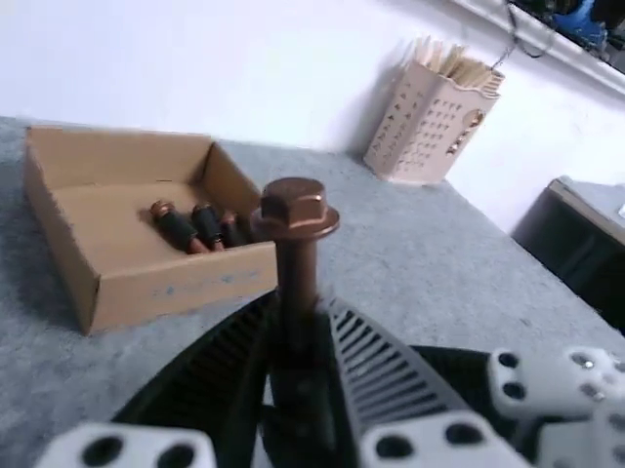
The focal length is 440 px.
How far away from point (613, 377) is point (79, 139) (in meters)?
0.357

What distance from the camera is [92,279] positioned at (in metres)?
0.241

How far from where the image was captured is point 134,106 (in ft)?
1.509

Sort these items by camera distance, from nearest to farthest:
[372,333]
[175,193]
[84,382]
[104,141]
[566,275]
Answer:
[372,333], [84,382], [104,141], [175,193], [566,275]

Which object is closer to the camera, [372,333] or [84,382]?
[372,333]

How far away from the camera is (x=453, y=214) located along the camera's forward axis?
645 mm

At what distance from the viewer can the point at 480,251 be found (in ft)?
1.906

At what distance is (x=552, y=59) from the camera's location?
2.462 ft

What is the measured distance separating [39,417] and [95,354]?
0.147 ft

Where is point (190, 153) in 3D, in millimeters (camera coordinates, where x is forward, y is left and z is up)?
(410, 113, 75)

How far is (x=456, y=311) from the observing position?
0.440 metres

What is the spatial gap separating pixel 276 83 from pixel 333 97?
3.60 inches

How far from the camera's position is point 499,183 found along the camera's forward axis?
0.926 meters

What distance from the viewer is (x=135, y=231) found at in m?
0.348

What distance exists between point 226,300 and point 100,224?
114 millimetres

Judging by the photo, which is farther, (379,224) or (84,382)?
(379,224)

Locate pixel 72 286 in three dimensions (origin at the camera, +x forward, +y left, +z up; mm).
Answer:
(268, 145, -31)

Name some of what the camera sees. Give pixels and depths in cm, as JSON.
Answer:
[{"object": "bolt", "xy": [296, 245], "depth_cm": 9.9}, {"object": "box", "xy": [175, 288], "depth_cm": 28.2}]
